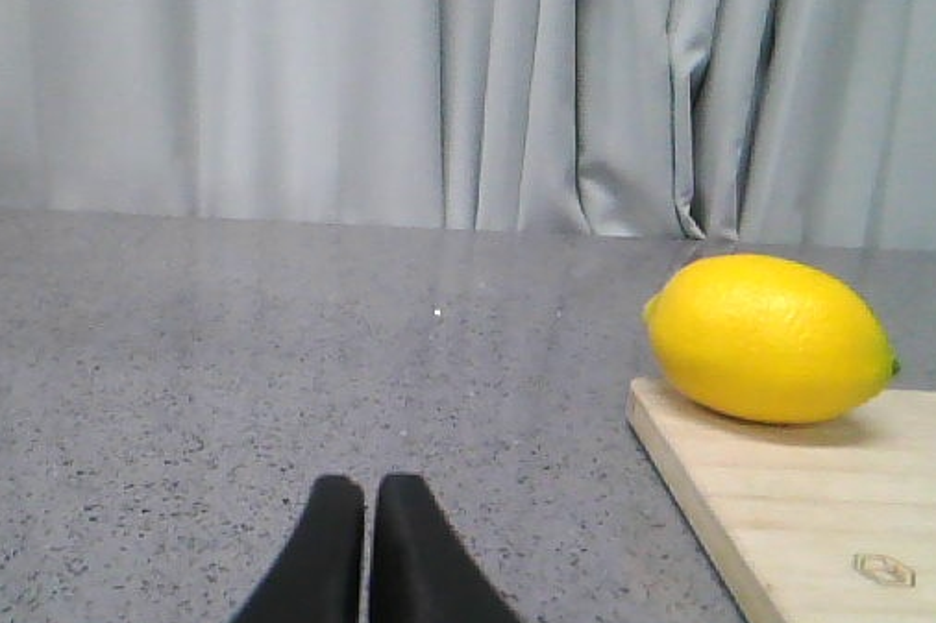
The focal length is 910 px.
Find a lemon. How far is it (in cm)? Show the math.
Pixel: (763, 337)
Endpoints: (771, 256), (771, 422)
Apparent size = 422 - 256 = 166 px
True size: about 6.5 cm
Depth = focal length * true size / apparent size = 910 * 6.5 / 166 = 35.6 cm
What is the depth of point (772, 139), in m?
0.697
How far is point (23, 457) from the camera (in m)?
0.351
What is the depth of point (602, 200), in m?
0.727
